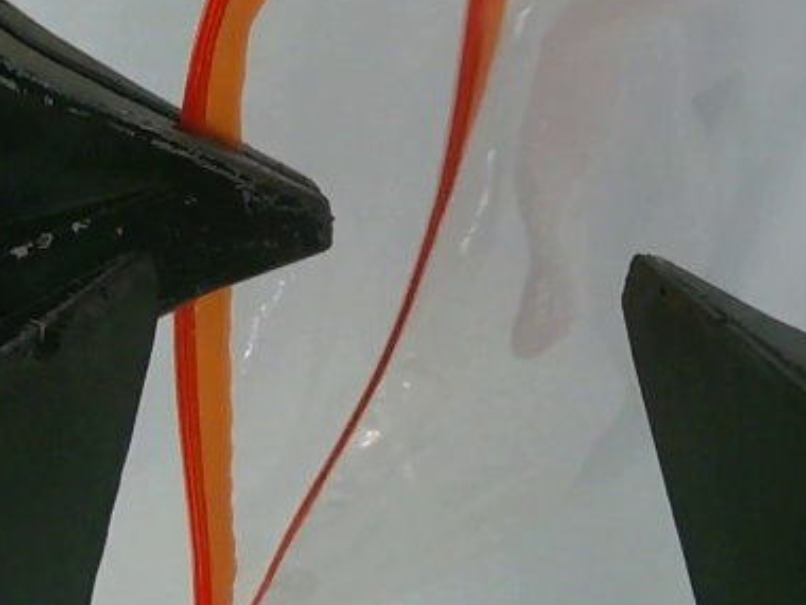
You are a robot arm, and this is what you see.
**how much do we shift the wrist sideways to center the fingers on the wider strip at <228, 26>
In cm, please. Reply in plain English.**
Taken left-right from the claw, the wider strip at <228, 26> is located 3.1 centimeters to the left.

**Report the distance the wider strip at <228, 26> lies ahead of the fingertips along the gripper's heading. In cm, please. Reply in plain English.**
The along-axis distance from the fingertips to the wider strip at <228, 26> works out to 4.4 centimeters.

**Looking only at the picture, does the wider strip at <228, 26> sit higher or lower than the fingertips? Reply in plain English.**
The wider strip at <228, 26> is higher in the picture.

